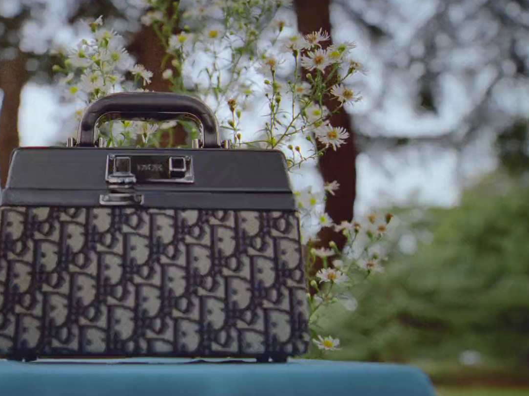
Figure out the length of the silver hardware at column 148, row 169. Answer in a sentence. The maximum extent of the silver hardware at column 148, row 169 is roughly 5.8 centimeters.
Figure out the length of the black trim at column 154, row 200. Answer in a sentence. The maximum extent of the black trim at column 154, row 200 is roughly 19.6 centimeters.
How far into the scene is the silver hardware at column 148, row 169, counting from the camera? Answer in a sentence. The depth of the silver hardware at column 148, row 169 is 62.5 centimeters.
Please tell me the depth of the black trim at column 154, row 200 as seen from the camera. Answer in a sentence. Along the camera's viewing axis, the black trim at column 154, row 200 is 61.0 centimeters out.
camera to the handbag at column 148, row 247 distance pls
Answer in a sentence. The handbag at column 148, row 247 has a depth from the camera of 60.2 centimeters.
